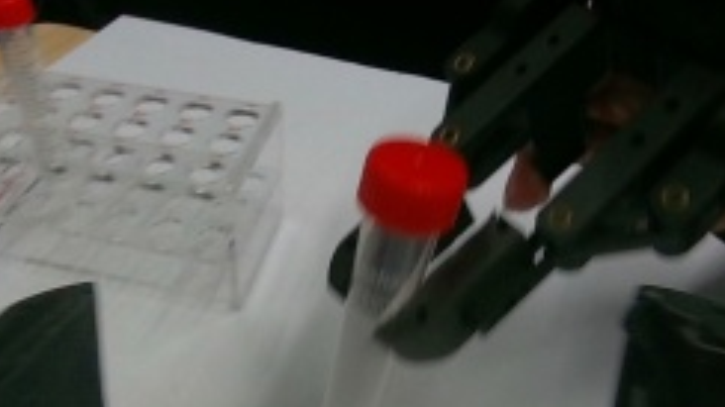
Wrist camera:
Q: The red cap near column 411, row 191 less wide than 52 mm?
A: Yes
